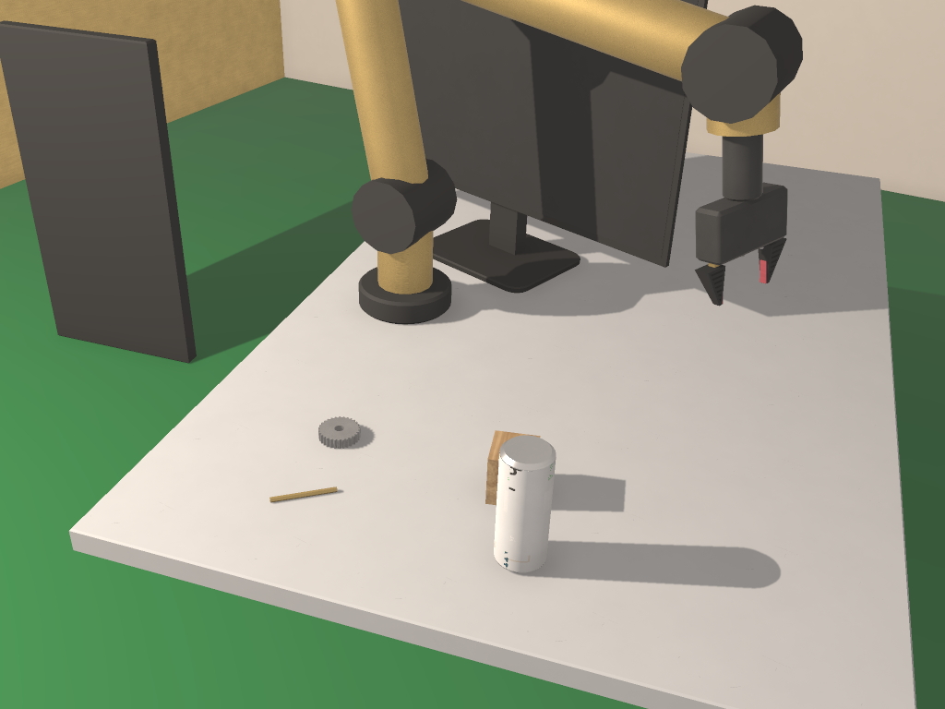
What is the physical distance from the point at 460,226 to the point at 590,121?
36.2 centimetres

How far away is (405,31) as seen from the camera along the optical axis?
1556mm

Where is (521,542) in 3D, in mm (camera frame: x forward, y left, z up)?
(961, -47, -180)

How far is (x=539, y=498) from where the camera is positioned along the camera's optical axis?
0.937 meters

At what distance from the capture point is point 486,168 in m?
1.544

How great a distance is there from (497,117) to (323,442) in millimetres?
602

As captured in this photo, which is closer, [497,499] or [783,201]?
[497,499]

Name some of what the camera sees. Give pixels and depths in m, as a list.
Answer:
- gear [339, 432]: 1.158 m
- monitor [544, 141]: 1.448 m

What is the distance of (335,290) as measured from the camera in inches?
58.48

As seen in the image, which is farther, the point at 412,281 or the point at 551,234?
the point at 551,234

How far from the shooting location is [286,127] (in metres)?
4.011

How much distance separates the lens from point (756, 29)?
101.7cm

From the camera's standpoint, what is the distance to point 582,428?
1201mm

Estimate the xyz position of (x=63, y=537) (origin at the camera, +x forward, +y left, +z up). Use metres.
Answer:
(1.922, 0.784, -0.351)

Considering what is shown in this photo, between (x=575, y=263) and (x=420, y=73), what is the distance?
15.09 inches

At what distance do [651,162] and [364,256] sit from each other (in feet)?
1.616

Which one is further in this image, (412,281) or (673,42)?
(412,281)

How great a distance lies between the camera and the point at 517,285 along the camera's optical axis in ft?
4.906
